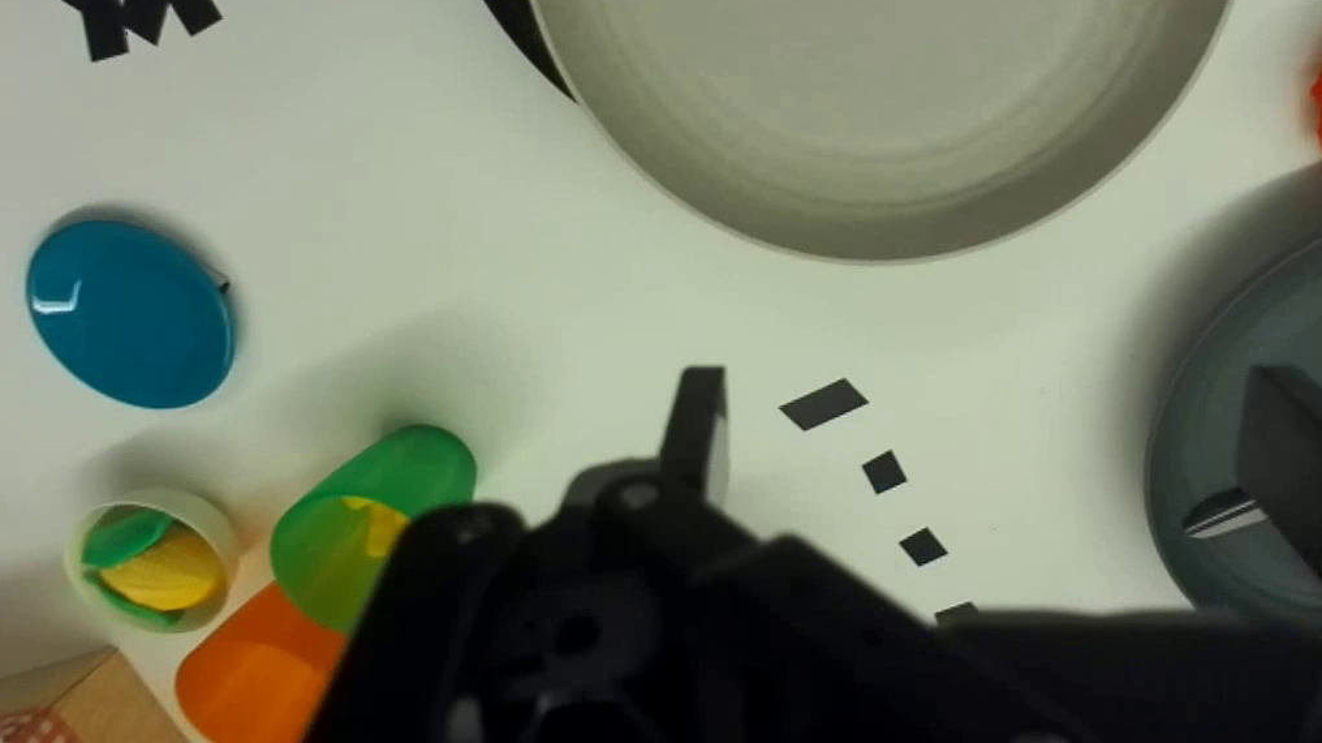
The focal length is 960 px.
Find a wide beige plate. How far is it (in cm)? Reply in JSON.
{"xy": [868, 210], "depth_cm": 38.0}
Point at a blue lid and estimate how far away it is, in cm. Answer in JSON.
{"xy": [134, 312], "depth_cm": 45.2}
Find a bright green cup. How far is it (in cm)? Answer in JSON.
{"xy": [416, 468], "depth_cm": 44.1}
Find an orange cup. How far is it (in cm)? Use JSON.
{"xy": [254, 671], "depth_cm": 45.8}
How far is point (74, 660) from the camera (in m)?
0.538
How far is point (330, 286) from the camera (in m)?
0.451
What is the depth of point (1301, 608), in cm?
48.3
